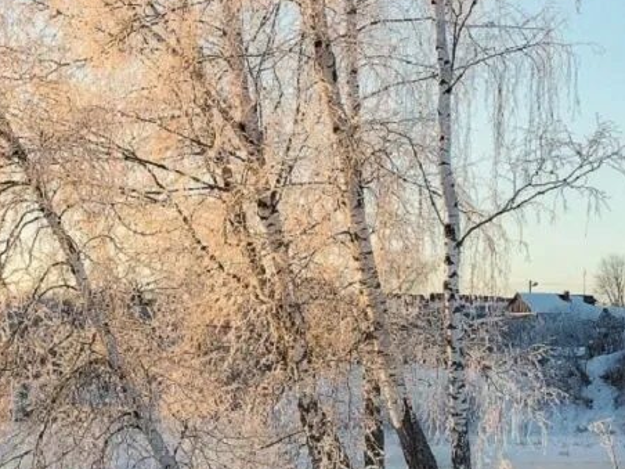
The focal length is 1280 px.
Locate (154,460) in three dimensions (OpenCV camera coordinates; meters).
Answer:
(-1.07, 1.52, 8.65)

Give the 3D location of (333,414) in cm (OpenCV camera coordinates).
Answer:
(15, 129, 922)

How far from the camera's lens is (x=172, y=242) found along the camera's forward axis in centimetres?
910

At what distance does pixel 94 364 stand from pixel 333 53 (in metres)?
2.71

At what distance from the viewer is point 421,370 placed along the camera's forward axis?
955 centimetres

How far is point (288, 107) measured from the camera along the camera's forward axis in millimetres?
9186

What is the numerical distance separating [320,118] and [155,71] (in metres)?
1.16

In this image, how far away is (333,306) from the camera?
30.1 feet

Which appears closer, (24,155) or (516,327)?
(24,155)

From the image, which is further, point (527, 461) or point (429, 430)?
point (527, 461)

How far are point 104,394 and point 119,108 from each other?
1.93m

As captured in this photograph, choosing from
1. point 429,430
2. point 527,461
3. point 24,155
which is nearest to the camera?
point 24,155

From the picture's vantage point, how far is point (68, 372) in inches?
329

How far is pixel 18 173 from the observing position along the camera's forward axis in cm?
829

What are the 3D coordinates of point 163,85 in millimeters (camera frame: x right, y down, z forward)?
(-1007, -1009, 8673)

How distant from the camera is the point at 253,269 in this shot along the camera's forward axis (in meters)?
9.09

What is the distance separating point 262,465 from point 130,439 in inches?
39.2

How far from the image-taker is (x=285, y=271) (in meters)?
8.93

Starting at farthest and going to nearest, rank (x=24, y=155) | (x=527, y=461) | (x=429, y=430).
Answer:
1. (x=527, y=461)
2. (x=429, y=430)
3. (x=24, y=155)

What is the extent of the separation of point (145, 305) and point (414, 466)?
7.32 ft

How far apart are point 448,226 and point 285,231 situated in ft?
3.76

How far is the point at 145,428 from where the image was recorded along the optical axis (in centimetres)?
835

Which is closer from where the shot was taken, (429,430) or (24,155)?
(24,155)
